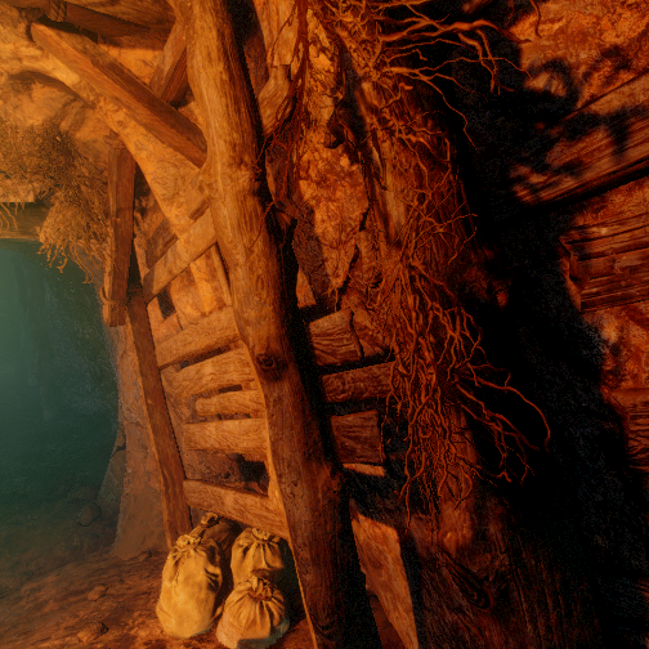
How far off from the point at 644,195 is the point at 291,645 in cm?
339

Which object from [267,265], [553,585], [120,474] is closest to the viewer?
[553,585]

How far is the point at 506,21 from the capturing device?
1.34 metres

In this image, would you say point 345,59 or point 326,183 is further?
point 326,183

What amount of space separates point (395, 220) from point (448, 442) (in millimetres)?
636

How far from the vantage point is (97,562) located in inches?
213

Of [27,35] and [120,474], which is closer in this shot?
[27,35]

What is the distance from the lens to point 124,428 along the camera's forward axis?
21.8ft

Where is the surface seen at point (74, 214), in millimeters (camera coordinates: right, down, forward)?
(-2095, -931, 3535)

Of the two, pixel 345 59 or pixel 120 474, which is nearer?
pixel 345 59

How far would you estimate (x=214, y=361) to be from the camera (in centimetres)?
319

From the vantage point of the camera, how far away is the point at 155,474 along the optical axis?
553 centimetres

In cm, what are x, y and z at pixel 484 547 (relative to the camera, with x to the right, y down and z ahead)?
(44, 61, 112)

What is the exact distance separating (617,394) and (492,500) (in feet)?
1.55

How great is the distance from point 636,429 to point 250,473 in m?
4.02

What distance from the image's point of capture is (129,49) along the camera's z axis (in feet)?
9.18

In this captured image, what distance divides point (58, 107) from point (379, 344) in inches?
130

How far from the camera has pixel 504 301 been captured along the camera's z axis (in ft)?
3.75

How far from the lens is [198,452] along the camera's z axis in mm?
5027

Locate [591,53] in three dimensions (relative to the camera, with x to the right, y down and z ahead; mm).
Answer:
(784, -795, 1149)

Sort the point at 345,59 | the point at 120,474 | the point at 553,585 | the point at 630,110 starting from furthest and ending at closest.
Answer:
1. the point at 120,474
2. the point at 345,59
3. the point at 553,585
4. the point at 630,110

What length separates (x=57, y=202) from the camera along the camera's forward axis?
3.58m

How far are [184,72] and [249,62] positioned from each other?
1.42 ft
